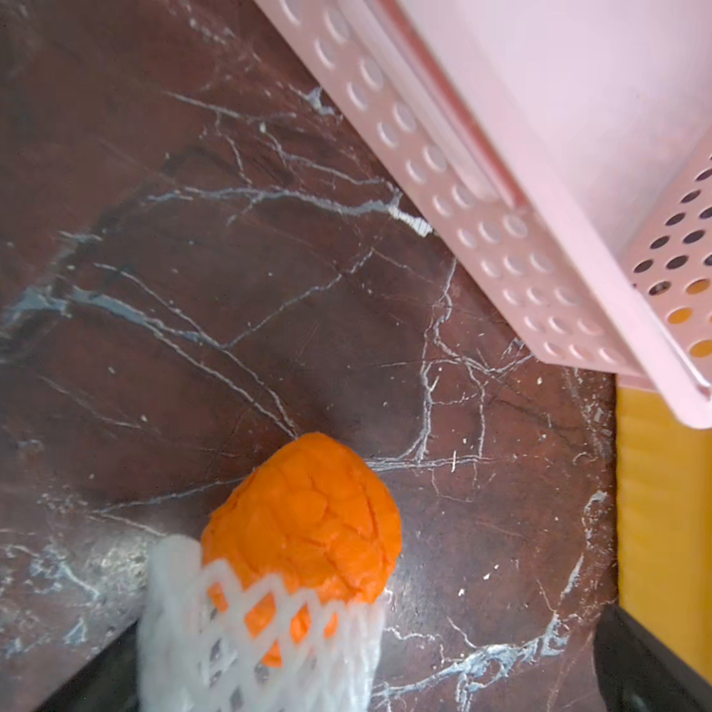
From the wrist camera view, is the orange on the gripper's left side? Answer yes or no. Yes
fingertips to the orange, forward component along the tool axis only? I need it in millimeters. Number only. 26
